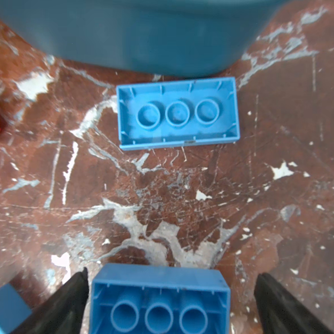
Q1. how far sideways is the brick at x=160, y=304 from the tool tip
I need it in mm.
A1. Left by 3 mm

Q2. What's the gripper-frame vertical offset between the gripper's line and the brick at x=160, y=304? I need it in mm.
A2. Down by 3 mm

